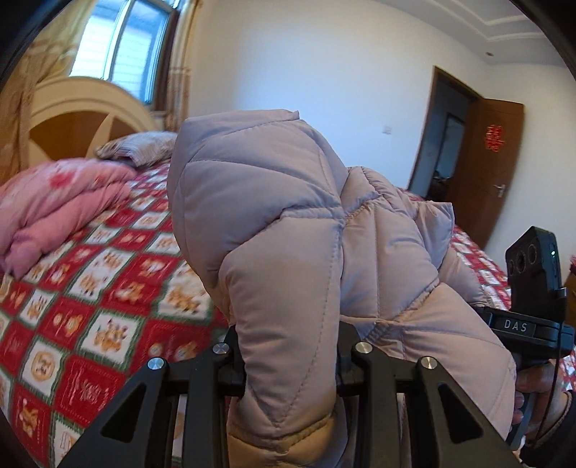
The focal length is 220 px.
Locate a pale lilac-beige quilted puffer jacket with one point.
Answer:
(274, 223)

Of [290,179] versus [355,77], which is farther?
[355,77]

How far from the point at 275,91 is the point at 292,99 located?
0.597ft

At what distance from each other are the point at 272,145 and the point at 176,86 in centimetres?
194.9

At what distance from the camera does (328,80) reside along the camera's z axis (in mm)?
1707

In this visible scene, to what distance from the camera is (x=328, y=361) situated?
0.244 ft

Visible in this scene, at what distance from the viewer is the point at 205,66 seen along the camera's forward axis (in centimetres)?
152.8

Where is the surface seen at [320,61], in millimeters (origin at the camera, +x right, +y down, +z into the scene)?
(301, -1842, 1592)

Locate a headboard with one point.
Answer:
(72, 119)

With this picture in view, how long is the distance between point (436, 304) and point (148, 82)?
6.897 feet

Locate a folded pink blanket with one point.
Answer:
(54, 209)

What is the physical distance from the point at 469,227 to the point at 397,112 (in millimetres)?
1586

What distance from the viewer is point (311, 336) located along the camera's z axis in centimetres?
7.6

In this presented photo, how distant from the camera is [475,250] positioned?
27.20 inches

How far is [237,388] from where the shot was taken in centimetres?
6.6

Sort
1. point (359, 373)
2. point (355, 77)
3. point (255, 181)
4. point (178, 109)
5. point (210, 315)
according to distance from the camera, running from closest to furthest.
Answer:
point (359, 373), point (255, 181), point (210, 315), point (178, 109), point (355, 77)

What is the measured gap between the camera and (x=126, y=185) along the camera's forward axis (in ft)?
1.866

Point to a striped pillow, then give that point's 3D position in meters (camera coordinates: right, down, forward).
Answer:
(140, 148), at (-0.733, -0.490, 0.824)

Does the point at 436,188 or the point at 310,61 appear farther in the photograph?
the point at 436,188

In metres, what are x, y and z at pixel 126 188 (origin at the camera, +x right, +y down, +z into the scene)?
(-0.540, -0.194, 0.563)

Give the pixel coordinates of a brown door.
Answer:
(486, 162)

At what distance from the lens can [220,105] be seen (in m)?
1.791
